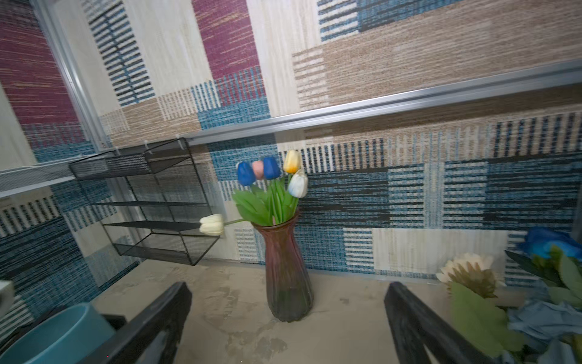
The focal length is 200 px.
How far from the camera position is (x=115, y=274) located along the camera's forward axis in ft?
2.42

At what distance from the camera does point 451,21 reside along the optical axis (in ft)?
1.12

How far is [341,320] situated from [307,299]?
0.08 meters

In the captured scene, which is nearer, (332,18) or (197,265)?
(332,18)

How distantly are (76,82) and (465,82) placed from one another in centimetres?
101.1

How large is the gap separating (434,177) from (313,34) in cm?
37.1

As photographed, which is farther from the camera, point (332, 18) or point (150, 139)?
point (150, 139)

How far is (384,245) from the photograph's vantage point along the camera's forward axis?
0.51 m

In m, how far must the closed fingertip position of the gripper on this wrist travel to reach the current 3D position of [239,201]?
0.31

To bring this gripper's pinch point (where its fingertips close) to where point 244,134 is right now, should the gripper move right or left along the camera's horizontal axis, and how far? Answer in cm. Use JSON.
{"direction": "left", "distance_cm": 10.0}

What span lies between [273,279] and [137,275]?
55.6 cm

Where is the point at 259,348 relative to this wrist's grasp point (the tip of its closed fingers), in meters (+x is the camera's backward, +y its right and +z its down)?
(-0.299, -0.053, 0.254)

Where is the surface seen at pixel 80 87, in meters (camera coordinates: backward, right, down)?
(-0.655, -0.663, -0.276)

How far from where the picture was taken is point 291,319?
42.7 cm

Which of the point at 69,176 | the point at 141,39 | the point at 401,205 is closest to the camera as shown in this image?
the point at 401,205

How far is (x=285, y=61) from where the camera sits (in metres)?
0.44

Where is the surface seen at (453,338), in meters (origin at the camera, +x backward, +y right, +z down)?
(-0.063, 0.051, 0.046)

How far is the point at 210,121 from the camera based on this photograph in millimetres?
555

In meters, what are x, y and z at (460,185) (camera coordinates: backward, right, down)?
(-0.416, 0.351, 0.011)

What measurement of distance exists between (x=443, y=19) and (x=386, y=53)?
91 mm

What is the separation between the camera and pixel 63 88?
2.099 ft

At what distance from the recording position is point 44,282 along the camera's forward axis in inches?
22.71

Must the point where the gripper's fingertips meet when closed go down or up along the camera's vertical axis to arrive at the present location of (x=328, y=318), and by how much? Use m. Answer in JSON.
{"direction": "down", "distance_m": 0.218}

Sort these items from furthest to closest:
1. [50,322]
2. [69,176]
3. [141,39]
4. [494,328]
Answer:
[69,176], [141,39], [494,328], [50,322]

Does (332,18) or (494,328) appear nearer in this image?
(494,328)

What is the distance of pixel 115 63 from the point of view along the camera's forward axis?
1.927 feet

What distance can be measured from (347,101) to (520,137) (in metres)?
0.31
